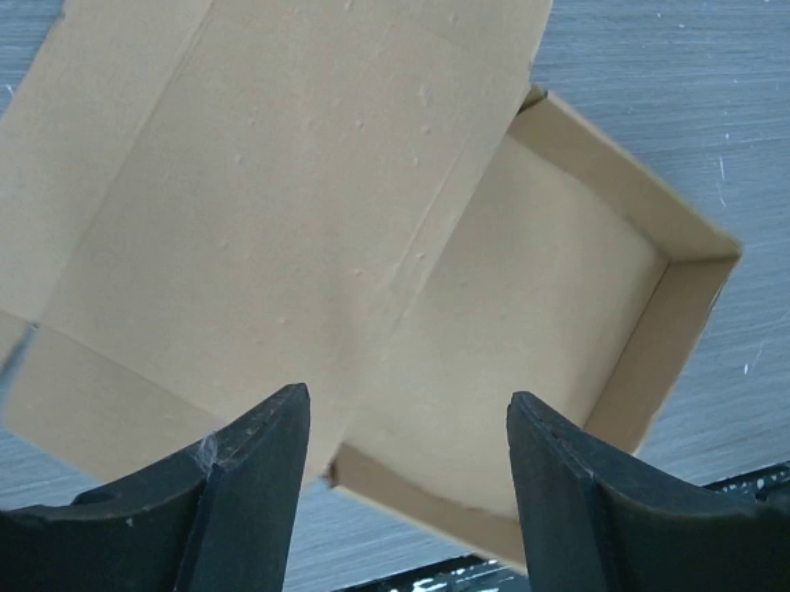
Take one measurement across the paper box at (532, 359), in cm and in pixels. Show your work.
True size ~ 27.2 cm
Edges: (437, 531), (641, 167)
Size in pixels = sqrt((641 - 437)**2 + (531 - 167)**2) = 417 px
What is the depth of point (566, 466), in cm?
9.2
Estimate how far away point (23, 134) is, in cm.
28.1
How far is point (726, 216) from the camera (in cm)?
42.9
